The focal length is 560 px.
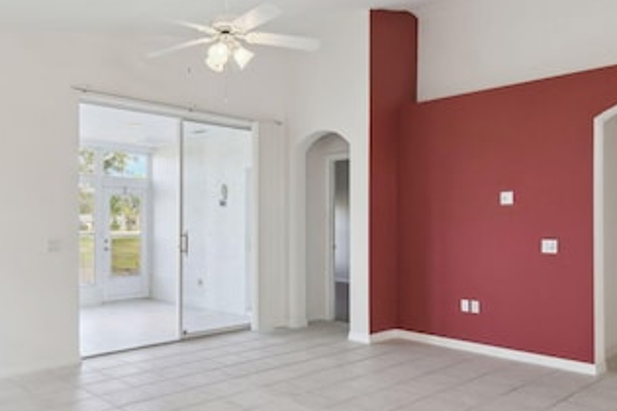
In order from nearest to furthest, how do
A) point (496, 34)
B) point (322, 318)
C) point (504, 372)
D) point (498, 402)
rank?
1. point (498, 402)
2. point (504, 372)
3. point (496, 34)
4. point (322, 318)

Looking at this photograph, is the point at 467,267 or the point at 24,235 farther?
the point at 467,267

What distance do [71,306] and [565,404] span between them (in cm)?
406

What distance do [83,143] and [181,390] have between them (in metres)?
5.60

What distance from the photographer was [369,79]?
6098 millimetres

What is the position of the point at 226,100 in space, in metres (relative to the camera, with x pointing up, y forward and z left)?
(1.16, 6.27, 0.95)

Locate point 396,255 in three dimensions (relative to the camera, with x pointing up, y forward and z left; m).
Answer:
(-0.57, 6.42, -0.95)

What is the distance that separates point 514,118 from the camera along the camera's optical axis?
5.60 metres

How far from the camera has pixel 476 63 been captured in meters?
6.11

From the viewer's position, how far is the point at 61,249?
4.77m

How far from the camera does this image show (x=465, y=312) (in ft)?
19.4

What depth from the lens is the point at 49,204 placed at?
4.69 metres

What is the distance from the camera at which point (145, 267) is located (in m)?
9.29

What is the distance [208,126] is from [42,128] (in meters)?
2.36

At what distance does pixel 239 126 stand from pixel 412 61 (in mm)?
2055

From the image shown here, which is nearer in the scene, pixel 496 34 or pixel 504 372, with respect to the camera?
pixel 504 372

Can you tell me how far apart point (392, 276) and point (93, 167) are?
5.16 m

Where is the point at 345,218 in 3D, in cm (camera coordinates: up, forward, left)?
(-24, 974, -59)

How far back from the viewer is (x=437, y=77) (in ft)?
21.0

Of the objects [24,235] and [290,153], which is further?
[290,153]

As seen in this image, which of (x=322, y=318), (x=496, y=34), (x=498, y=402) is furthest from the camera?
(x=322, y=318)

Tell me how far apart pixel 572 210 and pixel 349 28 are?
289 centimetres

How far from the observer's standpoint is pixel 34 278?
15.0ft
